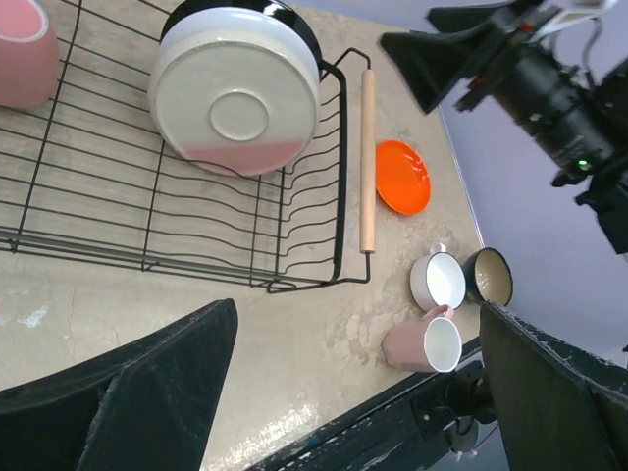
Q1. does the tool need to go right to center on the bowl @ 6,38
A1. No.

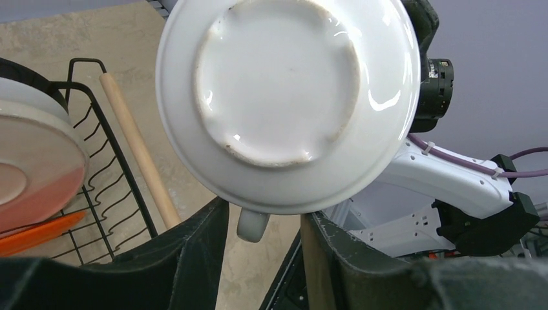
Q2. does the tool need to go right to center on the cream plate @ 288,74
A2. Yes.

